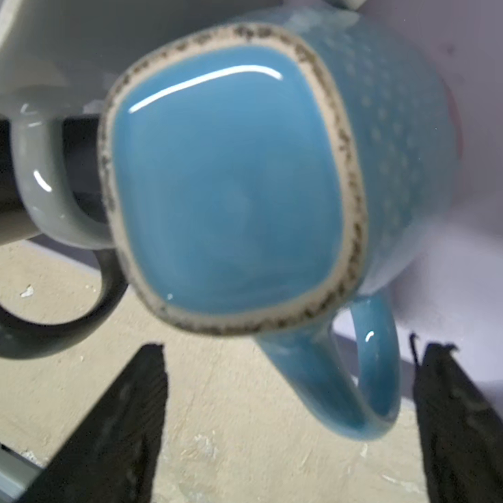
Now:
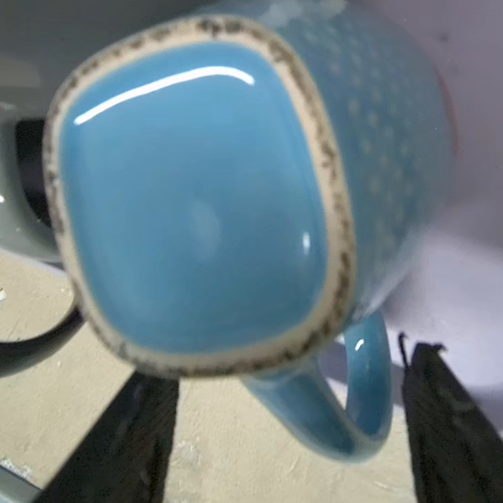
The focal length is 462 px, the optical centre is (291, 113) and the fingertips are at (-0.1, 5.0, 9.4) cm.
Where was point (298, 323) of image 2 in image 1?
[317, 285]
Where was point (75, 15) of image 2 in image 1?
[121, 24]
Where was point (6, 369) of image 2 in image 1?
[42, 349]
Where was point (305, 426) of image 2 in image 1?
[319, 391]
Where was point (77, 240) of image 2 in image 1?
[125, 216]
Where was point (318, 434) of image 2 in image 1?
[331, 407]
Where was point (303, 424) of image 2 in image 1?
[317, 389]
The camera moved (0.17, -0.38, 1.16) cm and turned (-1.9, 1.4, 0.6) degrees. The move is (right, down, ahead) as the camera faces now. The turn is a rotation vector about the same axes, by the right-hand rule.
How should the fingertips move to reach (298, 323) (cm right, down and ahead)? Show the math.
Match in image 1: (317, 285)
Lens distortion: small
Without the rotation = (317, 285) rotated by (1.9, -1.4, -0.6) degrees = (307, 267)
Parallax in y = 267 - 323 = -56 px
Pixels from centre = 267 - 113 = 154 px
Depth = (focal length * move down - pixels from centre * move ahead) / parallax = (462 * (-0.38) - 154 * 1.16) / (-56) = (-175.56 - 178.64) / (-56) = -354.2 / (-56) = 6.3 cm
Right of the camera: about 0.1 cm
Down from the camera: about 2.7 cm
From the fingertips = (right, down, depth) - fingertips = (0.1, 2.7, 6.3) - (-0.1, 5.0, 9.4) = (0.2, -2.3, -3.1) cm
Between the fingers? no
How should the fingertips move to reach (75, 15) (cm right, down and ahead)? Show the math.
Match in image 1: (121, 24)
Lens distortion: small
Without the rotation = (121, 24) rotated by (1.9, -1.4, -0.6) degrees = (106, 9)
Parallax in x = 106 - 75 = 31 px
Pixels from centre = 106 - 291 = -185 px
Depth = (focal length * move right - pixels from centre * move ahead) / parallax = (462 * 0.17 - (-185) * 1.16) / 31 = (78.54 - (-214.6)) / 31 = 293.14 / 31 = 9.5 cm
Right of the camera = (x - centre x) * depth / focal length = (75 - 291) * 9.5 / 462 = -4.4 cm
Down from the camera = (y - centre y) * depth / focal length = (15 - 113) * 9.5 / 462 = -2.0 cm
From the fingertips = (right, down, depth) - fingertips = (-4.4, -2.0, 9.5) - (-0.1, 5.0, 9.4) = (-4.3, -7.0, 0.1) cm
Between the fingers? no
